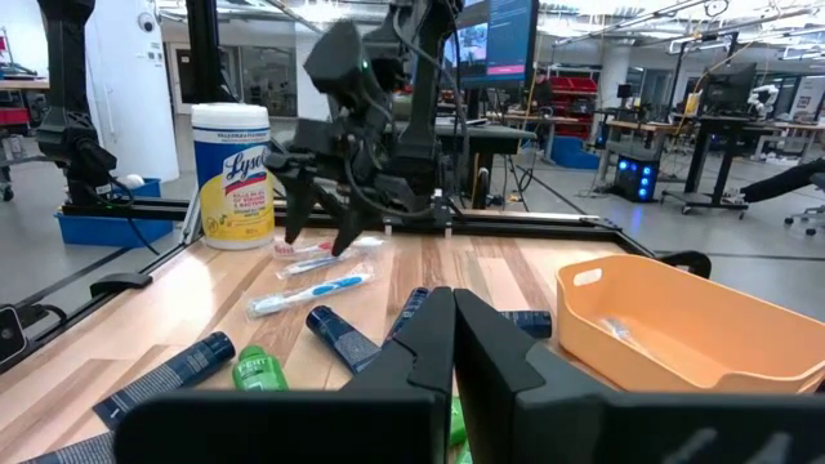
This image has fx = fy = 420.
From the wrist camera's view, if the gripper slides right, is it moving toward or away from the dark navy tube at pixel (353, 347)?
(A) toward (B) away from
B
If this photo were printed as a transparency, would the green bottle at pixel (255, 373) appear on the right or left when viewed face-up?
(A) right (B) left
B
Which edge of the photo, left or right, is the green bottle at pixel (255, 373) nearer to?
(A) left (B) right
A
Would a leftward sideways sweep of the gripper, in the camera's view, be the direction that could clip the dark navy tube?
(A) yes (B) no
A
